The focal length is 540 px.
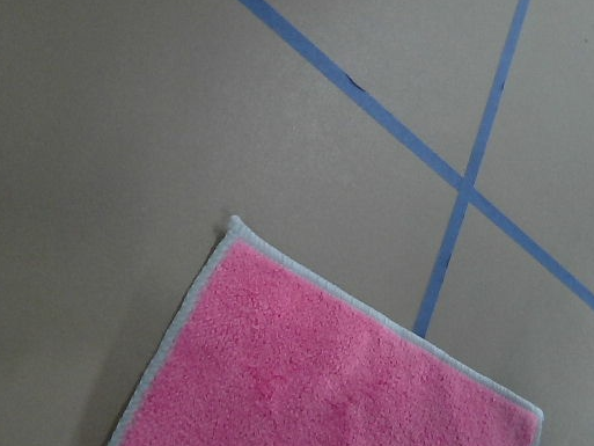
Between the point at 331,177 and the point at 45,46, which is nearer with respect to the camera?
the point at 45,46

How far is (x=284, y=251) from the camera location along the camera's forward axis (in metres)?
0.25

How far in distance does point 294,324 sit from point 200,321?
0.153 ft

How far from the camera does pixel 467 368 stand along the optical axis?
306 millimetres

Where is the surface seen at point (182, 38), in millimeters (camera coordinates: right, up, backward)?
(-50, 81, -240)

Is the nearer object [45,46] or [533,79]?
[45,46]

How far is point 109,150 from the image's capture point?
217 mm

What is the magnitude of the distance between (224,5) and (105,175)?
0.327 feet

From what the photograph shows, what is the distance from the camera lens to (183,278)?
22.7 centimetres

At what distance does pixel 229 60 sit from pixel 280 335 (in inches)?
5.06

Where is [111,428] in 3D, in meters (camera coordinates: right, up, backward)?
(-0.071, -0.079, -0.205)

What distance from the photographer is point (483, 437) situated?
0.31 metres

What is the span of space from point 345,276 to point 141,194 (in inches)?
4.26

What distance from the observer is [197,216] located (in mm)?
233

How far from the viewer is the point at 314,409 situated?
9.76 inches

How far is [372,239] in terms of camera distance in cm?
28.3

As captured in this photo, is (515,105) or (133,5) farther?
(515,105)

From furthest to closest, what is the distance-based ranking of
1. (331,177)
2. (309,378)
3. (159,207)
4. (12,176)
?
(331,177), (309,378), (159,207), (12,176)

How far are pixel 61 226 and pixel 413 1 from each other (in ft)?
0.78

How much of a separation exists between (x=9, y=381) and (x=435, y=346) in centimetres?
20.7

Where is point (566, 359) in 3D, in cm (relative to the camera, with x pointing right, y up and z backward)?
(18.4, -9.3, -36.3)

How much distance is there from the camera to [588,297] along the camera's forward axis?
38.7 cm

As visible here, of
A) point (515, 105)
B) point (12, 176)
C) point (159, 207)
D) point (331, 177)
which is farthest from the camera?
point (515, 105)
